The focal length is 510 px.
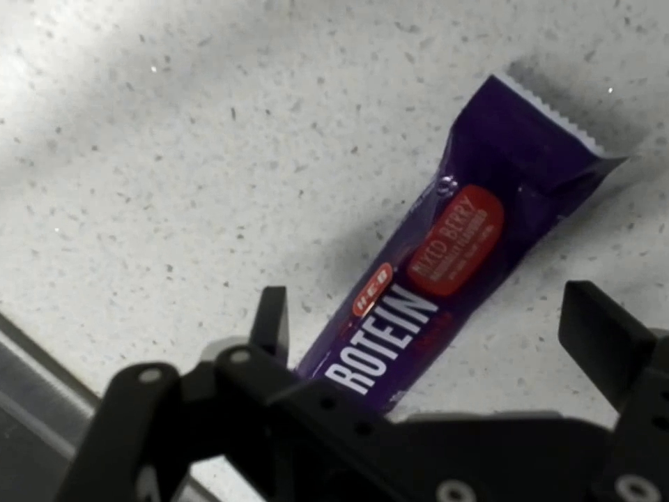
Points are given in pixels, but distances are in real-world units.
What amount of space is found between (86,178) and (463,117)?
124 millimetres

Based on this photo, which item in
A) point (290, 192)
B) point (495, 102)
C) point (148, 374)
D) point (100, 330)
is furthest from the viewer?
point (100, 330)

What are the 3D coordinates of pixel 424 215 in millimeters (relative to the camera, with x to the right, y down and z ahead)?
(28, -11, 157)

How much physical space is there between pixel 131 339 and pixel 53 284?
0.118ft

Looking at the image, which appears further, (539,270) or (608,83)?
(539,270)

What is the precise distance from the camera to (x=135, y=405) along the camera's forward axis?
9.7cm

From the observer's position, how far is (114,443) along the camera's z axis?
3.42 inches

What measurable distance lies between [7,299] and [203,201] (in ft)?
0.313

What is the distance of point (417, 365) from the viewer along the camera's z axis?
0.178 m

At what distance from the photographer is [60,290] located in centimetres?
19.5

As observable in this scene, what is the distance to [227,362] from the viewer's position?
0.110m

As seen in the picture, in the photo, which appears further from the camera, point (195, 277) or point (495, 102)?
point (195, 277)

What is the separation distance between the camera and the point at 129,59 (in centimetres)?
15.1

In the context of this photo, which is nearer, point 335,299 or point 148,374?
point 148,374

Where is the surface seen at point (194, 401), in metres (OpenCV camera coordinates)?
(-0.030, 0.032, 0.108)

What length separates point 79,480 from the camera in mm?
79

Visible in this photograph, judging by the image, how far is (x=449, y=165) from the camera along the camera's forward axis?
148 millimetres

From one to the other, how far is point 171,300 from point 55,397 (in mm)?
79

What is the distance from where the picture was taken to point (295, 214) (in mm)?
173

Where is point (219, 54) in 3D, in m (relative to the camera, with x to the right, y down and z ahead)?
(-0.034, -0.058, 0.148)

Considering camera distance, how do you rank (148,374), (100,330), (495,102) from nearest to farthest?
1. (148,374)
2. (495,102)
3. (100,330)

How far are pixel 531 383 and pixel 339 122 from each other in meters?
0.128
